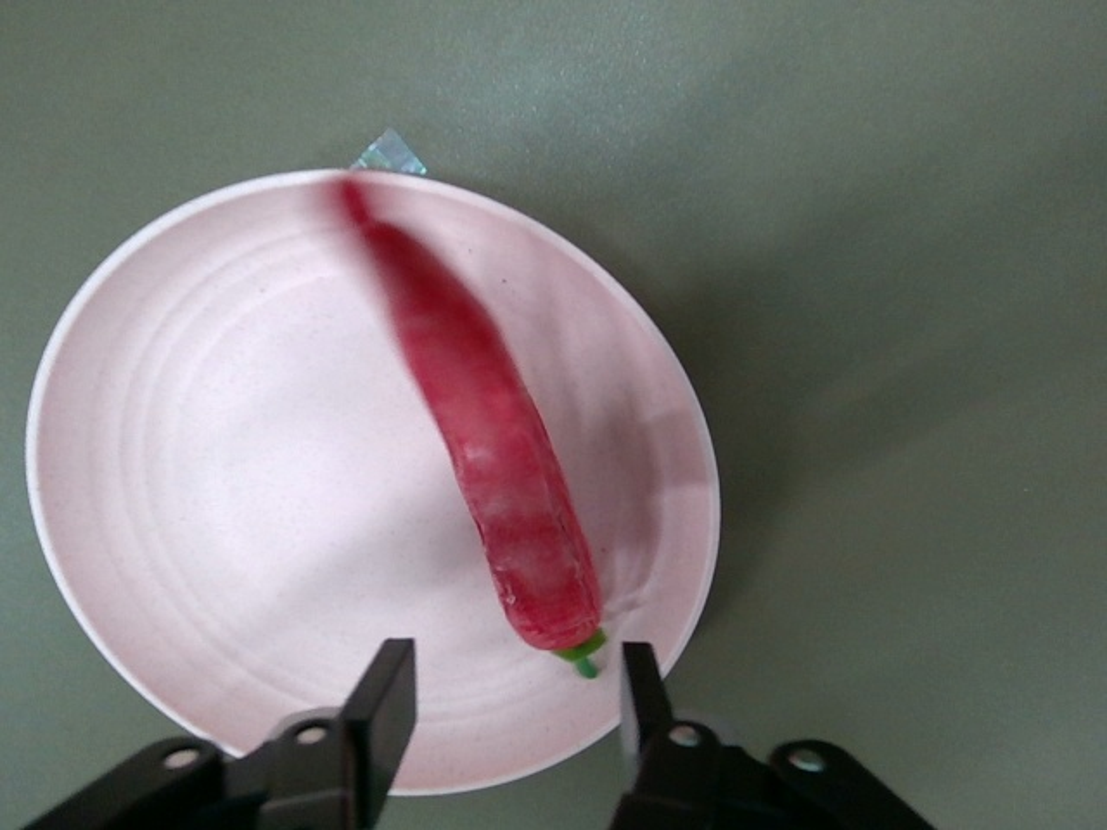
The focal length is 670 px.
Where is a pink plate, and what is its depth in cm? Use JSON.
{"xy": [206, 504], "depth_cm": 21.1}
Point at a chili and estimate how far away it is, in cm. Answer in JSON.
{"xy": [485, 460], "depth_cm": 17.9}
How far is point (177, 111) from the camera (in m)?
0.181
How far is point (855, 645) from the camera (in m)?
0.235
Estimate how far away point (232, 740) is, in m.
0.220
